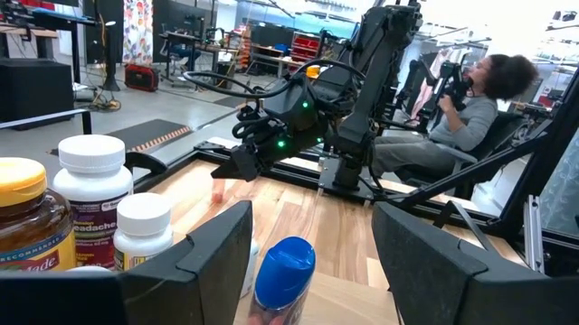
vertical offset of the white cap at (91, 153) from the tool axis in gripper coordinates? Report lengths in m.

The TCP, moving up or down in the end effector's frame to center on the white cap at (91, 153), needs to go 0.021 meters down.

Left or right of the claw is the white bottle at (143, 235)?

Left, that's it.

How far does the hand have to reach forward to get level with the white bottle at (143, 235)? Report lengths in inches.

Close to 4.5 inches.

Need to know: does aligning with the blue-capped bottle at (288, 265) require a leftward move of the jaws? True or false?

True

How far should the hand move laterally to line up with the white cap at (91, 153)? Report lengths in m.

That's 0.182 meters left.

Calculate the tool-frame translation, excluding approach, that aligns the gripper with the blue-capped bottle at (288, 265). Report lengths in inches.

Move the gripper 0.5 inches left and 3.6 inches down.

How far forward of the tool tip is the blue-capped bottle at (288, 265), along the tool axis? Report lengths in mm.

86 millimeters from the fingertips.

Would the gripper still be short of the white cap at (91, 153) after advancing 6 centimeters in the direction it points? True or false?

True

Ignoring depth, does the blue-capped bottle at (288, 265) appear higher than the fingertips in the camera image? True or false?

False.

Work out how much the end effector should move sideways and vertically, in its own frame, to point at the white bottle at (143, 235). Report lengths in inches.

To line the gripper up with the white bottle at (143, 235) in its own frame, it should move 5.3 inches left and 3.3 inches down.

